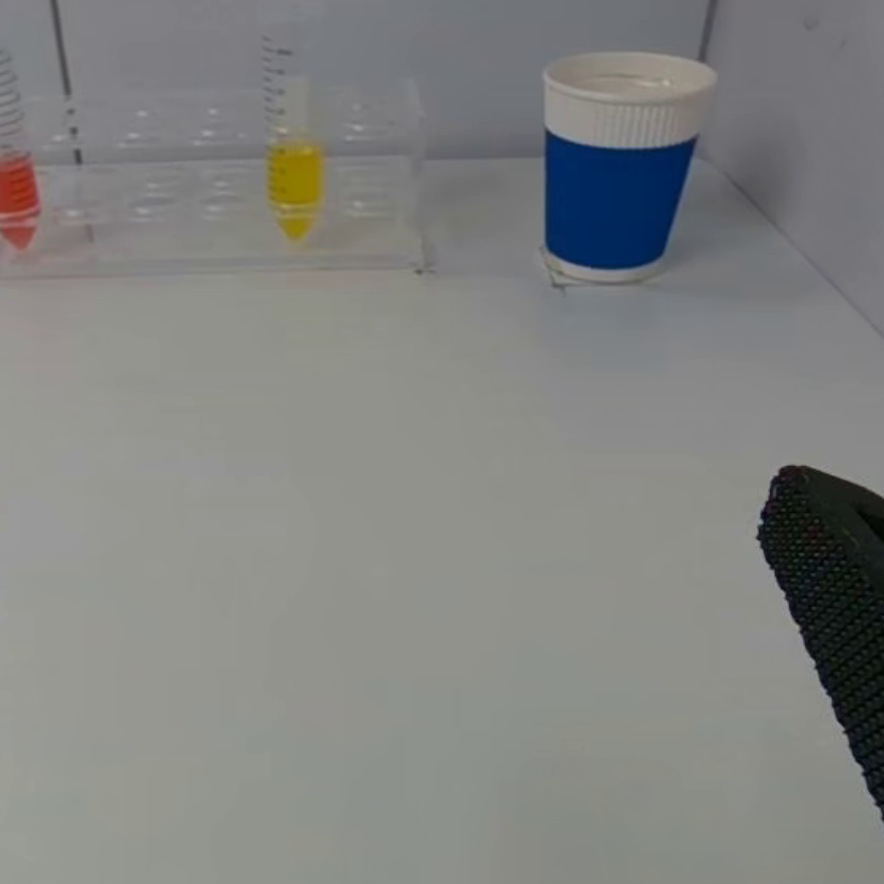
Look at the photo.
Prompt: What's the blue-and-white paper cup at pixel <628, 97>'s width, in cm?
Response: 6.4 centimeters.

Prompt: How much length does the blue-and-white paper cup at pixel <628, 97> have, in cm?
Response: 10.8 centimeters.

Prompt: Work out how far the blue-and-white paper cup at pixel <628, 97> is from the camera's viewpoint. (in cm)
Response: 44.3 centimeters.

